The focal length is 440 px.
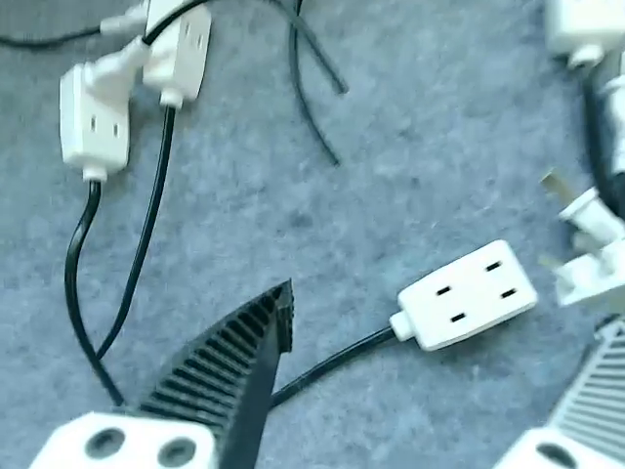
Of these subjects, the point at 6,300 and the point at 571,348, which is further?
the point at 6,300

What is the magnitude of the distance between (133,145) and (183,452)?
0.676 ft

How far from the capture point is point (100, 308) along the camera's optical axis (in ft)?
0.76

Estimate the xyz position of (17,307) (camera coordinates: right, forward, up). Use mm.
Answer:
(-163, 244, -40)

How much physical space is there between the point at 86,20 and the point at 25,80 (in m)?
0.05

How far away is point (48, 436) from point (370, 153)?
0.22 metres

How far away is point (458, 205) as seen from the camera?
0.20 m

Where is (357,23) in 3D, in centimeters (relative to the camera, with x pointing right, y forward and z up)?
(2.3, 22.7, 10.8)

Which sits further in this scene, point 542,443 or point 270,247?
point 270,247

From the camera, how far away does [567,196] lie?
0.601 ft

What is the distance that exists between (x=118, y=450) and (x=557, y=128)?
0.21 metres

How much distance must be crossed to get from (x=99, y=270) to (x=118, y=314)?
0.091 ft

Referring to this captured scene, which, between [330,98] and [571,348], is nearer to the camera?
[571,348]

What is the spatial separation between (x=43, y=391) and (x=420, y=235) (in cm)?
20.9

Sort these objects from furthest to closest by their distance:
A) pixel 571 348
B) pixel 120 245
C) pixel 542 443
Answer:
pixel 120 245, pixel 571 348, pixel 542 443

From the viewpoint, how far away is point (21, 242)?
0.25m

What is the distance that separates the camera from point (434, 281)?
18.2 centimetres

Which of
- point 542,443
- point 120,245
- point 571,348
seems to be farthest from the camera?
point 120,245

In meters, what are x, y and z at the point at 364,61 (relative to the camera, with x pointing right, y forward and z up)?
(0.026, 0.223, 0.088)

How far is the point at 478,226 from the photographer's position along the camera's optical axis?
0.650 ft

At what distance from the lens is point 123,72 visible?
0.698 feet

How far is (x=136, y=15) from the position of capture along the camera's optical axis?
23.4 cm

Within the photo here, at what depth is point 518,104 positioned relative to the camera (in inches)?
7.99
